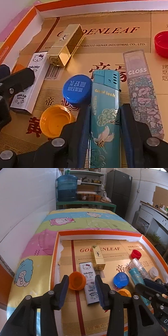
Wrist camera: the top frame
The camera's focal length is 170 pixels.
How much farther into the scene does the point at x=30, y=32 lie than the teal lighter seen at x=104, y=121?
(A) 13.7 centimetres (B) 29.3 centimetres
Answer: (A) 13.7 centimetres
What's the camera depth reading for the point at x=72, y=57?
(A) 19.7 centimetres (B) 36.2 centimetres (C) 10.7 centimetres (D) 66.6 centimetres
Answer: (A) 19.7 centimetres
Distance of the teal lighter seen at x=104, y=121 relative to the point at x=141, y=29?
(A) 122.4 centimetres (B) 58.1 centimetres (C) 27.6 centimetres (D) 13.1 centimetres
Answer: (D) 13.1 centimetres
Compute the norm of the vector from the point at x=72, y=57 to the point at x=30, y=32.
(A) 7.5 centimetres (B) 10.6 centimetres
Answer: (B) 10.6 centimetres
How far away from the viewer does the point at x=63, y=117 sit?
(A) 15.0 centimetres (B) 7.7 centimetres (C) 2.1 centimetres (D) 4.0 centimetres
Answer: (A) 15.0 centimetres
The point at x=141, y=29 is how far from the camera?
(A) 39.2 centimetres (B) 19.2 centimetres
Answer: (B) 19.2 centimetres
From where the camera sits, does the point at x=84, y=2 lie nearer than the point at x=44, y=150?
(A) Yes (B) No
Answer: (B) No
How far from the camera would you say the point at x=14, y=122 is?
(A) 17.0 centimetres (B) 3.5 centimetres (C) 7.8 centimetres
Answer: (A) 17.0 centimetres
